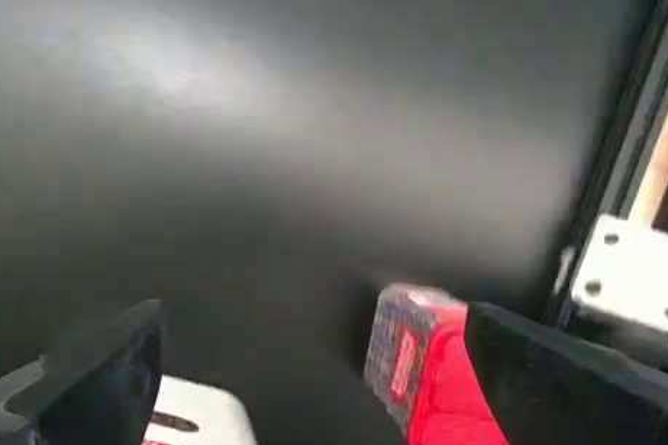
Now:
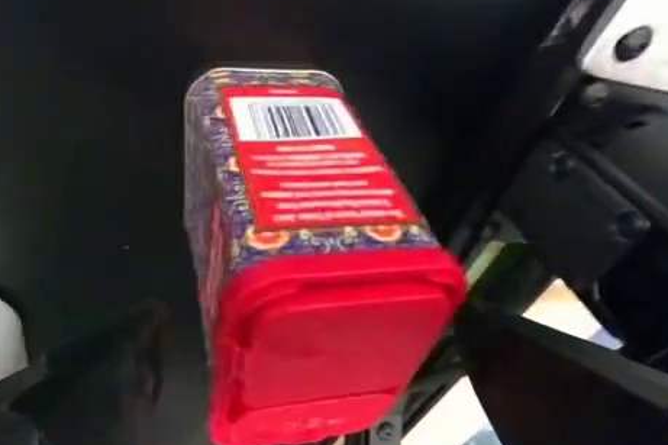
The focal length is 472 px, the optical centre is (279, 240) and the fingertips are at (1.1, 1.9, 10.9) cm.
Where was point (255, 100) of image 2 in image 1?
[416, 291]
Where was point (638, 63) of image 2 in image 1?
[598, 298]
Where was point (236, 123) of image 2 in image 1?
[411, 298]
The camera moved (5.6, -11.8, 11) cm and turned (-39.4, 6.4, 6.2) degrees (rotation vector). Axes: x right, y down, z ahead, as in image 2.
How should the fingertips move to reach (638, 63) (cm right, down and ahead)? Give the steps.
Match in image 1: (598, 298)
Lens distortion: small
Without the rotation = (598, 298) rotated by (39.4, -6.4, -6.2) degrees = (564, -91)
Disparity in y = -91 - 63 = -154 px
Pixels from centre = -91 - 240 = -331 px
Depth = (focal length · move down - pixels from centre · move ahead) / disparity = (472 · (-11.8) - (-331) · 11) / (-154) = (-5569.6 - (-3641)) / (-154) = -1928.6 / (-154) = 12.5 cm
Right of the camera = (x - centre x) · depth / focal length = (638 - 279) · 12.5 / 472 = 9.5 cm
Down from the camera = (y - centre y) · depth / focal length = (63 - 240) · 12.5 / 472 = -4.7 cm
From the fingertips = (right, down, depth) - fingertips = (9.5, -4.7, 12.5) - (1.1, 1.9, 10.9) = (8.4, -6.6, 1.6) cm
Would closing now pinch that exact spot? no
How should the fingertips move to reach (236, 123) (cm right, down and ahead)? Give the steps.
Match in image 1: (411, 298)
Lens distortion: small
Without the rotation = (411, 298) rotated by (39.4, -6.4, -6.2) degrees = (359, -71)
Disparity in y = -71 - 123 = -194 px
Pixels from centre = -71 - 240 = -311 px
Depth = (focal length · move down - pixels from centre · move ahead) / disparity = (472 · (-11.8) - (-311) · 11) / (-194) = (-5569.6 - (-3421)) / (-194) = -2148.6 / (-194) = 11.1 cm
Right of the camera = (x - centre x) · depth / focal length = (236 - 279) · 11.1 / 472 = -1.0 cm
Down from the camera = (y - centre y) · depth / focal length = (123 - 240) · 11.1 / 472 = -2.8 cm
From the fingertips = (right, down, depth) - fingertips = (-1.0, -2.8, 11.1) - (1.1, 1.9, 10.9) = (-2.1, -4.7, 0.2) cm
Would closing now pinch that exact spot? no
